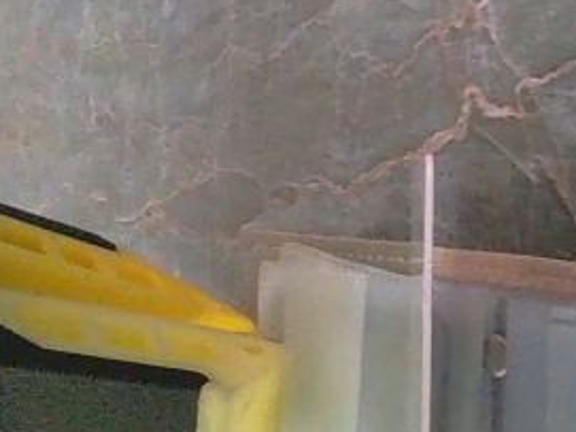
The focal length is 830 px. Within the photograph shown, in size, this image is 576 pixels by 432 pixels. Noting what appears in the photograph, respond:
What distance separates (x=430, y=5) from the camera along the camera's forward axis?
0.15 metres

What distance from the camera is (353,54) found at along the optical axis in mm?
166

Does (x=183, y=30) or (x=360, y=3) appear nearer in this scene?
(x=360, y=3)

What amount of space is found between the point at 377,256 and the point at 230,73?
7.2 cm

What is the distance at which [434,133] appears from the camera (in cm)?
14.6

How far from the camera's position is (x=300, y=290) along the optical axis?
6.28 inches

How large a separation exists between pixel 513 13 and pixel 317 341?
0.07m

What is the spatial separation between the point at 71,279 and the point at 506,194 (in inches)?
3.16

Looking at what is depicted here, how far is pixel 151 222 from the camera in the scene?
24.3cm

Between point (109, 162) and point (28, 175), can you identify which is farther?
point (28, 175)

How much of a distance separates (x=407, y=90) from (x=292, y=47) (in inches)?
1.63

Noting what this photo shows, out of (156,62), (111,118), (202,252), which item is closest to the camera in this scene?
(202,252)

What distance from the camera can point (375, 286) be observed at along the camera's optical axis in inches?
5.39

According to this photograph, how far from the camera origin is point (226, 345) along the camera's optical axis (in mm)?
147

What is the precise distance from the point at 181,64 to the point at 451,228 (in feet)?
0.37

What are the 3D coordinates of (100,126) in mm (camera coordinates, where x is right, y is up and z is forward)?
(-58, 28, 276)

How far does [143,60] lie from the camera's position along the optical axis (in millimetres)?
250

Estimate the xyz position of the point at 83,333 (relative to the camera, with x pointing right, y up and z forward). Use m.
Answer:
(-0.030, -0.017, 0.130)

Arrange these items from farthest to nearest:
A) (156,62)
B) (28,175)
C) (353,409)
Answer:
(28,175), (156,62), (353,409)

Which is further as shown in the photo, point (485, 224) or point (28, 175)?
point (28, 175)

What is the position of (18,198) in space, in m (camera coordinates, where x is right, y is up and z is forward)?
(-0.104, 0.007, 0.348)

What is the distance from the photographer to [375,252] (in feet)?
0.52

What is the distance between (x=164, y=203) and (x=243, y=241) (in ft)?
0.14
